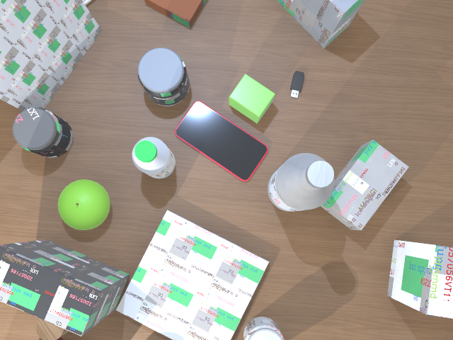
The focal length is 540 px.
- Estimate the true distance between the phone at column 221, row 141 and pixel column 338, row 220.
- 236 mm.
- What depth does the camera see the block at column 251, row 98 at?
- 860 mm.
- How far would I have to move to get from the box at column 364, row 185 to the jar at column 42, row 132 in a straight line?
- 496 mm.
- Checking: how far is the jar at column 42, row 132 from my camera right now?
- 821 mm.
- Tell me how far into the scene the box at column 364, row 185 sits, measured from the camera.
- 836 mm.
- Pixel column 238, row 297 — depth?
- 874 mm.
